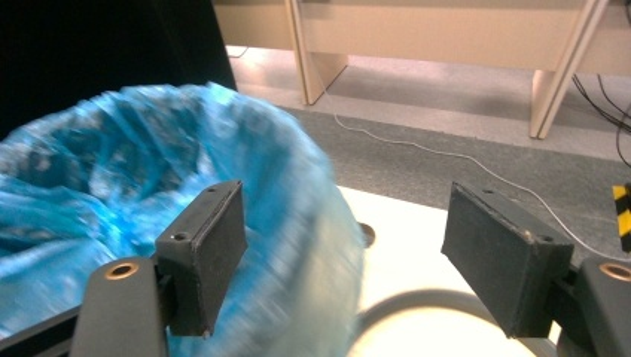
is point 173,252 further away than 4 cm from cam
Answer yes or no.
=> Yes.
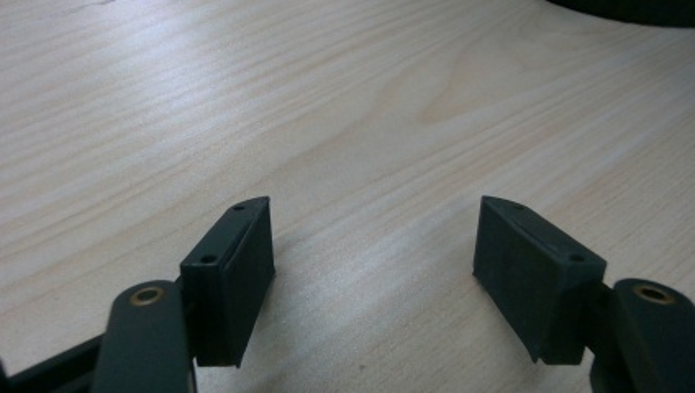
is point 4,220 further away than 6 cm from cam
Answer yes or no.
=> Yes.
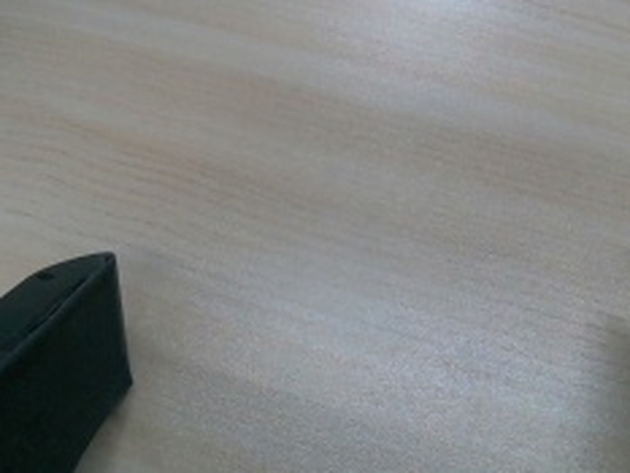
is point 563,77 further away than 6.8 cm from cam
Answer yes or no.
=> Yes.
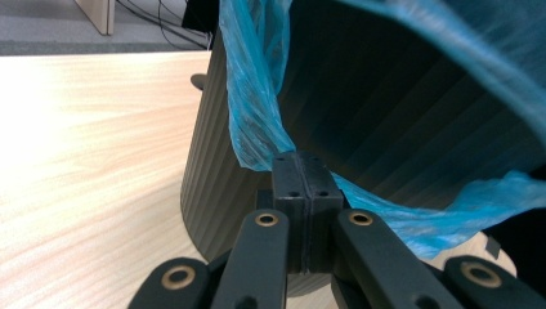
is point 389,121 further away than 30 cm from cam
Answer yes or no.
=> No.
